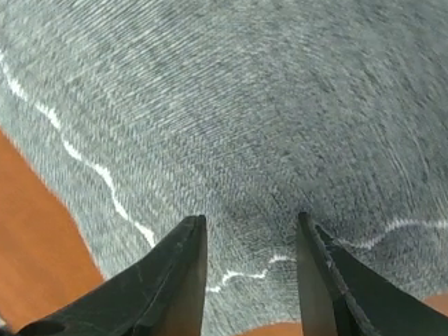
- The cloth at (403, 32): left or right of the hand?
- Right.
- How much more forward travel do the fingers need to be level with the cloth in inches?
- Around 0.4 inches.
